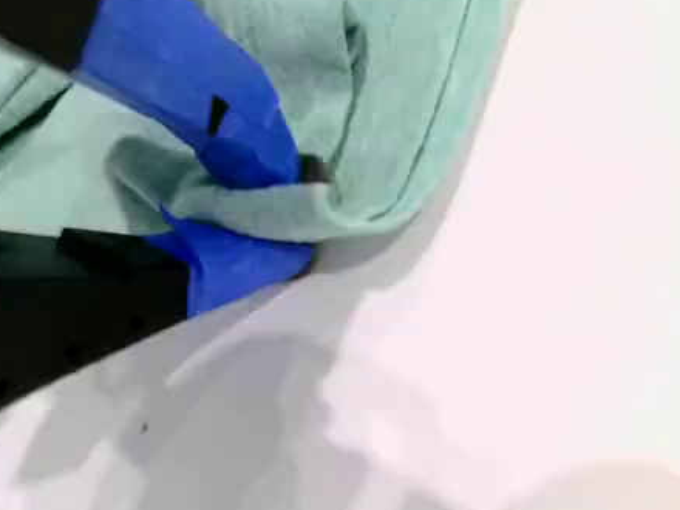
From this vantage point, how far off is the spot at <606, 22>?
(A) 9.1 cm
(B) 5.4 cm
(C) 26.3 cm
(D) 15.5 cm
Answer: (D) 15.5 cm
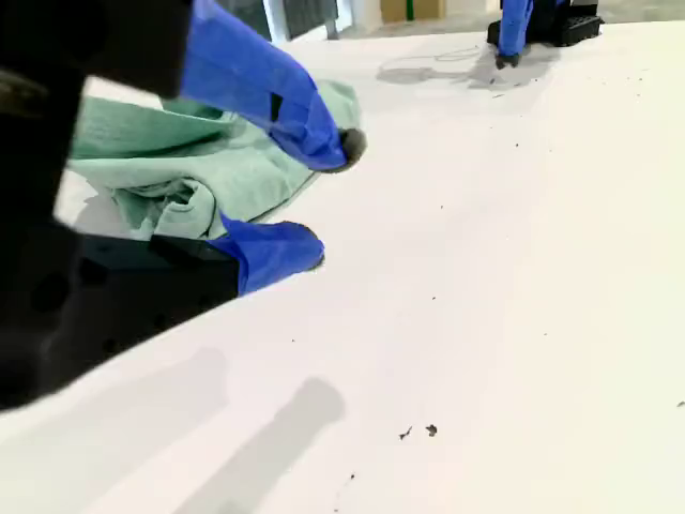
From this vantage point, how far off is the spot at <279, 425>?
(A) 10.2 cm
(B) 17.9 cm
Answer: (B) 17.9 cm
